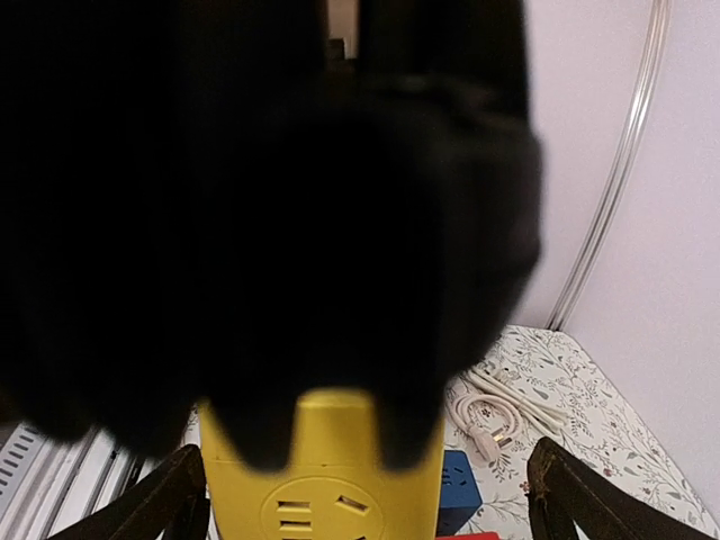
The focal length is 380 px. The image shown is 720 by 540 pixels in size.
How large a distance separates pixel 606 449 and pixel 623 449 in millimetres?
39

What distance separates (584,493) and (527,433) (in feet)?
1.51

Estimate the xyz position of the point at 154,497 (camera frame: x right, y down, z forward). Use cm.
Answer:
(-4.5, 5.0, 6.5)

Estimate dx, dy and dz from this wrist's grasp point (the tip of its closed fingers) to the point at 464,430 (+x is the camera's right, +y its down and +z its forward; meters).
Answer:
(0.127, 0.150, 0.346)

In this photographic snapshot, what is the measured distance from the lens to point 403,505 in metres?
0.08

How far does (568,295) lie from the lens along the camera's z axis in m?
0.78

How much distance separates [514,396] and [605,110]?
586 millimetres

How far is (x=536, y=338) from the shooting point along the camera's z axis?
0.72m

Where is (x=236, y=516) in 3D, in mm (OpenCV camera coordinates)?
(-31, 61, 78)

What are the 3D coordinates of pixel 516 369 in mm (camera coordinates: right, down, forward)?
(262, 171, 597)

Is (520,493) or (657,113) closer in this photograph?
(520,493)

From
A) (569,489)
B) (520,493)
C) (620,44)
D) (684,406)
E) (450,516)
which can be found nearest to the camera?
(569,489)

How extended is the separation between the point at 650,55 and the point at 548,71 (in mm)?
275

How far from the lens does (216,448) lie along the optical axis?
0.08 metres

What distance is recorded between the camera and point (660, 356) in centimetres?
51.5

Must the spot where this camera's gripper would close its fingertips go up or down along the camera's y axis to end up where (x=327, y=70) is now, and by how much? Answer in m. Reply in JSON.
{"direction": "up", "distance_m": 0.077}

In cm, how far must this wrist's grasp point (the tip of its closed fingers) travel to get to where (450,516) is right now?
21.3

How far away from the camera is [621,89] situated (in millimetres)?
606

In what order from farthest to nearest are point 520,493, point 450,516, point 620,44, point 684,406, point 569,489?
point 620,44, point 684,406, point 520,493, point 450,516, point 569,489

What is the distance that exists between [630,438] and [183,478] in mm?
654

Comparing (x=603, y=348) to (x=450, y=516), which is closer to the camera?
(x=450, y=516)

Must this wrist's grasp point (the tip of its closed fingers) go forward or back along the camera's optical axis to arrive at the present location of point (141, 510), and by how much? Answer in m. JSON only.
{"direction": "back", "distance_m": 0.034}

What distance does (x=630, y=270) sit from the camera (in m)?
0.63

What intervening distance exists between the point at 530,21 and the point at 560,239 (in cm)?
44.2

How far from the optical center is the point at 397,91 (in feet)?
0.14

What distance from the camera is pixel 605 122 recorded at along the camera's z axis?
2.084 ft

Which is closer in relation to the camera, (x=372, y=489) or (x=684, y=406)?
(x=372, y=489)
